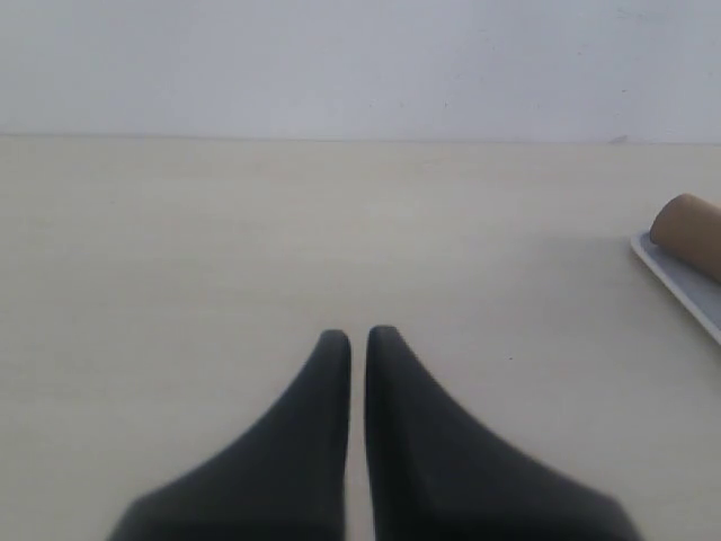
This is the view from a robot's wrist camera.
**Question:** Range to the spot at (510, 216) (cm)?
**Answer:** Roughly 54.5 centimeters from the viewpoint.

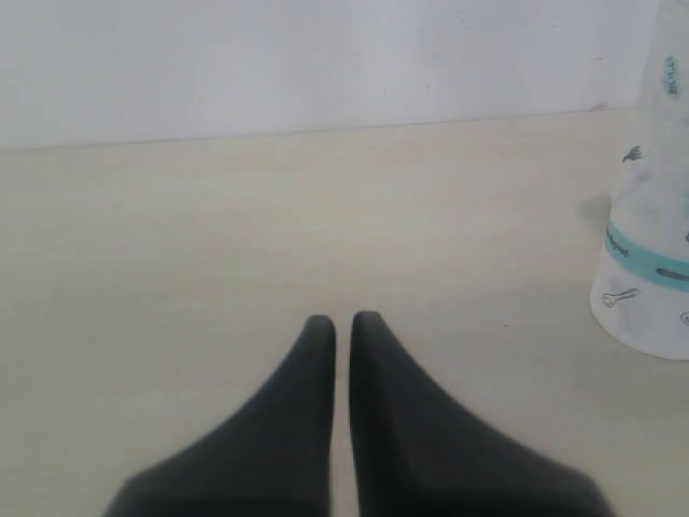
**Question:** Range to the spot at (651, 61) (cm)?
**Answer:** Roughly 27.4 centimeters from the viewpoint.

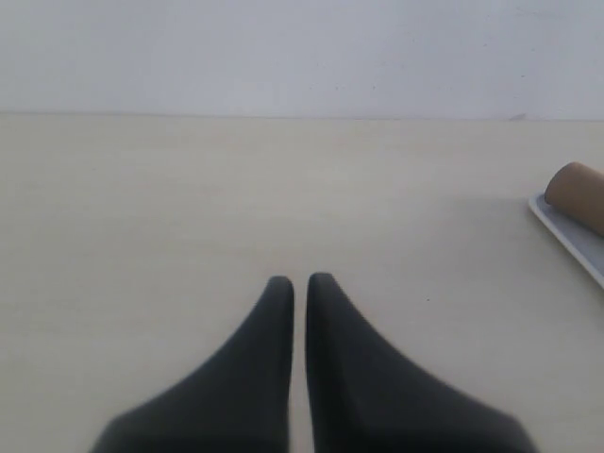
**Question:** Range to the spot at (371, 276) (cm)?
**Answer:** Roughly 40.4 centimeters from the viewpoint.

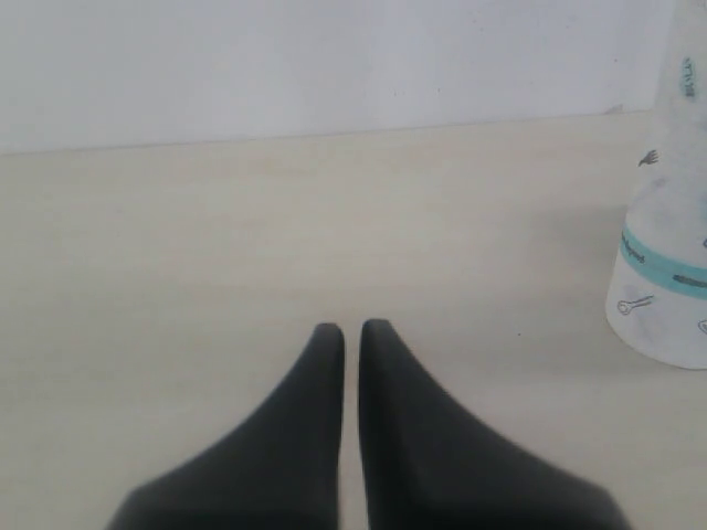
**Question:** Range to the spot at (150, 166) (cm)?
**Answer:** Roughly 64.4 centimeters from the viewpoint.

